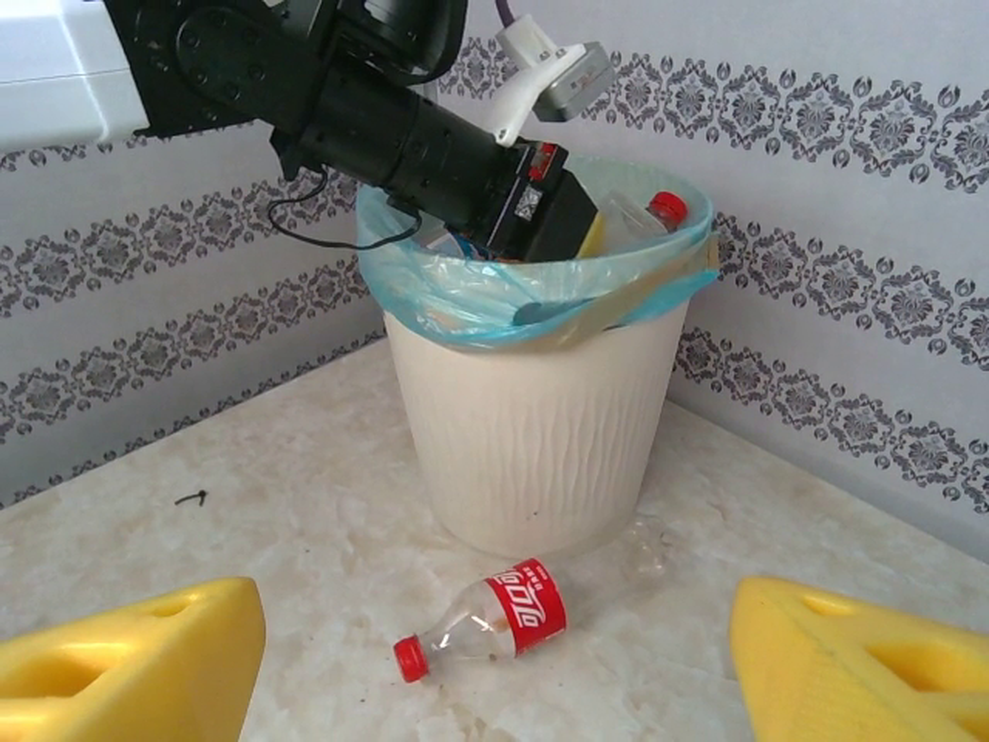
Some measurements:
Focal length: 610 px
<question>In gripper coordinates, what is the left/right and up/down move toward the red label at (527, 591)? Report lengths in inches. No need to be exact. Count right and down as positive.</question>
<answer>+1, +11</answer>
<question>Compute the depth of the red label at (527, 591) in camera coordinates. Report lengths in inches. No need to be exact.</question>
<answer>18</answer>
